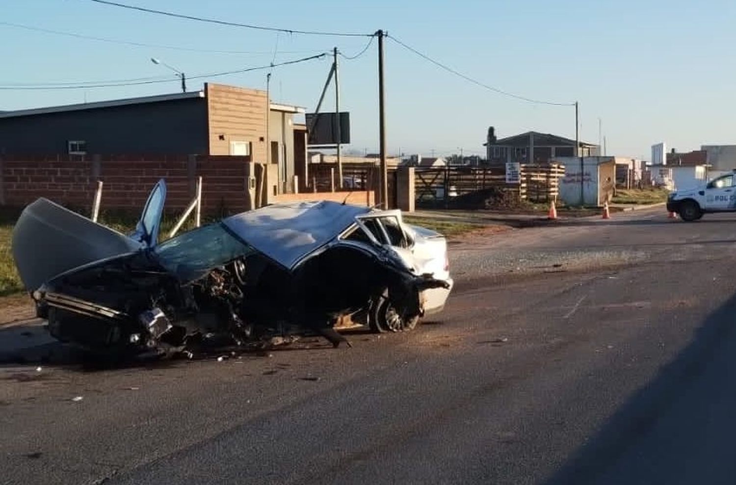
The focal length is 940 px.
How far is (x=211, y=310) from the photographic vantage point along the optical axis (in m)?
9.32

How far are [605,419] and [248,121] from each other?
24.2 metres

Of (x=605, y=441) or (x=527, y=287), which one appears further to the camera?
(x=527, y=287)

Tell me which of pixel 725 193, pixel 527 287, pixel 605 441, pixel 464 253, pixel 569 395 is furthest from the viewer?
pixel 725 193

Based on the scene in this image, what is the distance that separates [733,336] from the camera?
10.2 m

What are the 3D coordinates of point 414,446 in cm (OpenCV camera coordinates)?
(31, 135, 620)

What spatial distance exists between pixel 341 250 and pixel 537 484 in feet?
15.8

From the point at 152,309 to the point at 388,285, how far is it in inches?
102

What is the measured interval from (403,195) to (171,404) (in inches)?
1122

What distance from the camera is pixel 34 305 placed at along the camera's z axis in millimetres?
12617

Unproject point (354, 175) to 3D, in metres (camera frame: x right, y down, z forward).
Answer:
(-0.58, -3.02, 42.06)

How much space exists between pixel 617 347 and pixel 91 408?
530cm

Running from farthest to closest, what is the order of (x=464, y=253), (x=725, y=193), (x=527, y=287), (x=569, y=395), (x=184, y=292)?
1. (x=725, y=193)
2. (x=464, y=253)
3. (x=527, y=287)
4. (x=184, y=292)
5. (x=569, y=395)

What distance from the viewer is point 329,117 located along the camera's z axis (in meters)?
42.1

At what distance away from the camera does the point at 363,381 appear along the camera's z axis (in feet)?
27.1

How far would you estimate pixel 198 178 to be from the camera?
2008 cm

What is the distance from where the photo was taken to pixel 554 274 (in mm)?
16781

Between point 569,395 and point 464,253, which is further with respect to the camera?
point 464,253

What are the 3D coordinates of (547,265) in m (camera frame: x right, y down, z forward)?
(3.49, 0.45, 18.23)

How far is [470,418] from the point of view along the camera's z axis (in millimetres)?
6914

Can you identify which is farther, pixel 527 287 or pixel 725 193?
pixel 725 193

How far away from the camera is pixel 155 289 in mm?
9086

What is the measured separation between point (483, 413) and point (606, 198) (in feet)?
128
